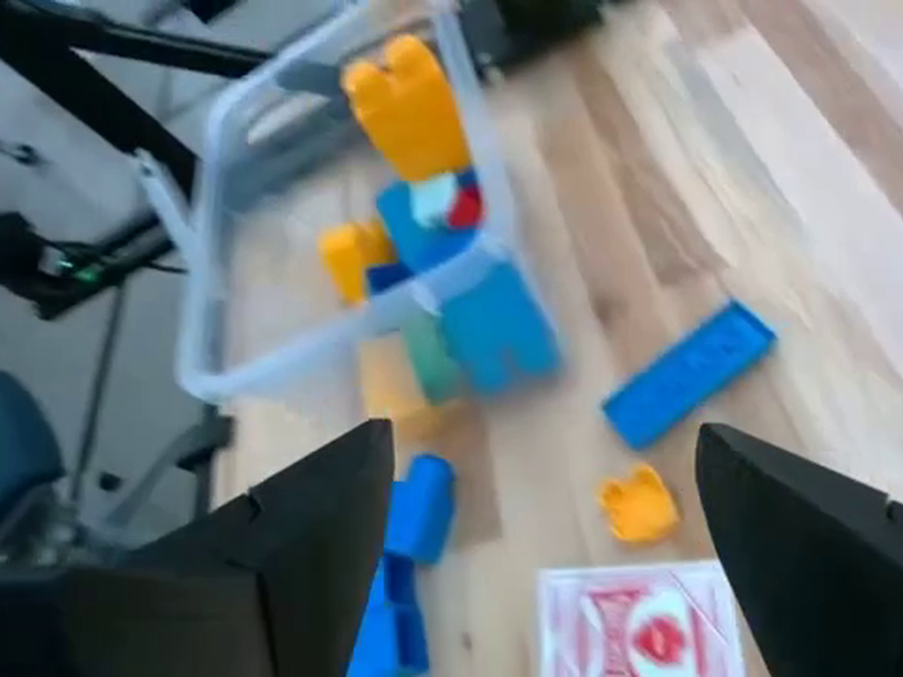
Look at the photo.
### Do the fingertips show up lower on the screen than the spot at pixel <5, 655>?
no

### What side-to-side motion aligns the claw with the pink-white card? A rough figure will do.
right: 0.06 m

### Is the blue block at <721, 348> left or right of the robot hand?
right

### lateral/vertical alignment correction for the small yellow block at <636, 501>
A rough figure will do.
right: 0.06 m; down: 0.13 m

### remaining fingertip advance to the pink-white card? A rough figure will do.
about 0.12 m

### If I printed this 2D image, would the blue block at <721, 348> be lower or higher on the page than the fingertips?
higher

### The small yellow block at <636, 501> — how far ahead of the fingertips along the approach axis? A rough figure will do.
about 0.17 m

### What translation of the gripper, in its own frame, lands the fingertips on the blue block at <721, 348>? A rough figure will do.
right: 0.11 m; down: 0.06 m; forward: 0.21 m

